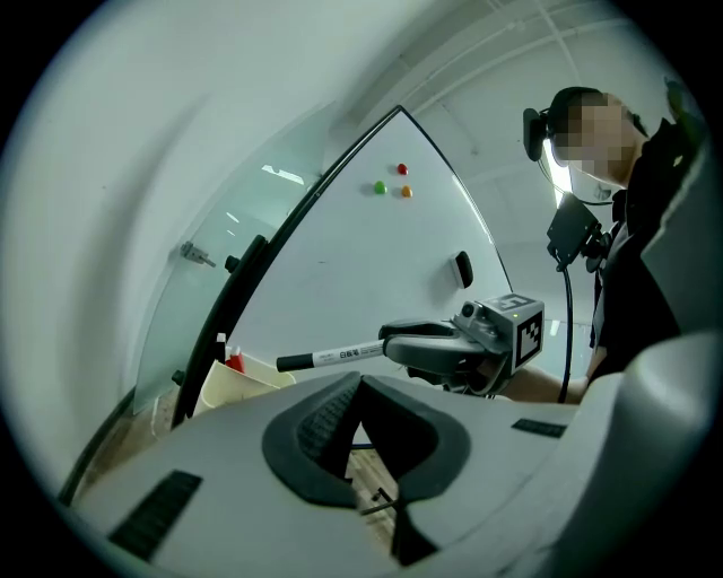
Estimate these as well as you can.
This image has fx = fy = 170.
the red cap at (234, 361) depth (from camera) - 0.167 meters
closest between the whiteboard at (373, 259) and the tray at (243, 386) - the tray
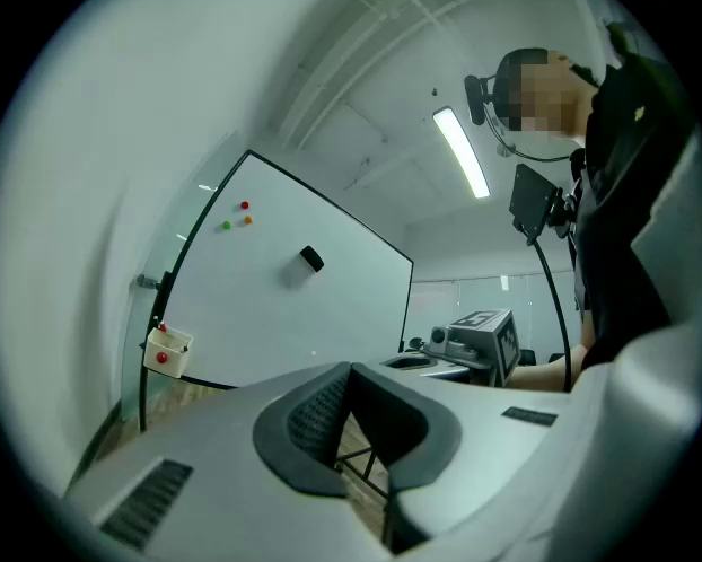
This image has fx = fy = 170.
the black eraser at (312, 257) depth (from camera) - 0.649 meters
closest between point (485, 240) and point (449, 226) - point (485, 240)
